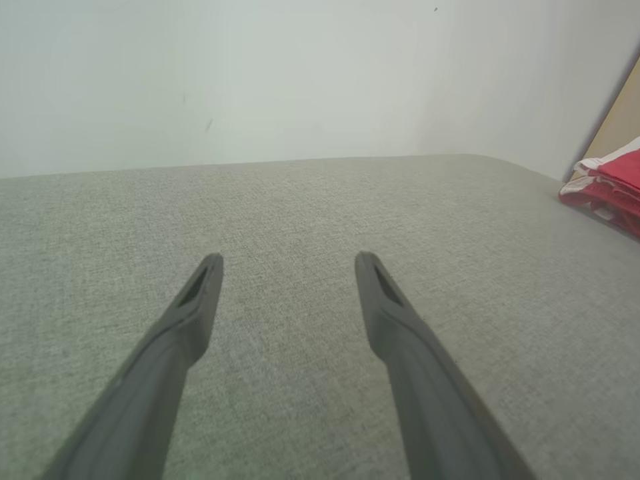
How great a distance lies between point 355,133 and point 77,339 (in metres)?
0.576

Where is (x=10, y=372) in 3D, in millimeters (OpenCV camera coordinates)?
(-104, 44, 93)

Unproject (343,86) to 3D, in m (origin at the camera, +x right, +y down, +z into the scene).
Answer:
(0.038, -0.257, 0.554)

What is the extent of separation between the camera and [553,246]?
10.94 inches

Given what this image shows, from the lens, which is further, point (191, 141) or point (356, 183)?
point (191, 141)

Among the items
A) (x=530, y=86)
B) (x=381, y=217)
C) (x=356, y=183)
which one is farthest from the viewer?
(x=530, y=86)

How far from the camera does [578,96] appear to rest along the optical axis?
0.926 meters

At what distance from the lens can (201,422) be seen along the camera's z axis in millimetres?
97

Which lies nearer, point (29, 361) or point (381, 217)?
point (29, 361)

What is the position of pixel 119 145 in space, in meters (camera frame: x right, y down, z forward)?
(-0.263, -0.126, 0.401)

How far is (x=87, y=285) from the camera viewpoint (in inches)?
5.21

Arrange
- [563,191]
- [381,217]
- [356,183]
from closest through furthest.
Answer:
[381,217] < [356,183] < [563,191]

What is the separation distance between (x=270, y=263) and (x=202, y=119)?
0.359 m

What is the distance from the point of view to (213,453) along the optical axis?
0.300 ft

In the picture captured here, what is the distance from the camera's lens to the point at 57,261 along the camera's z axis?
0.140m

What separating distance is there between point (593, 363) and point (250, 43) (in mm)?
487

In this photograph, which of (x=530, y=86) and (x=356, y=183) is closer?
(x=356, y=183)

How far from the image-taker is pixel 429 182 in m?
0.364

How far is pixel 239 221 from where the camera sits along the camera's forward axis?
206 mm

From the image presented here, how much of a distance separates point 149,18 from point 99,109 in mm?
123

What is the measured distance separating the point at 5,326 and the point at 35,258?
0.044 meters

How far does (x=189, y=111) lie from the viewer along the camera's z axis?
434 millimetres
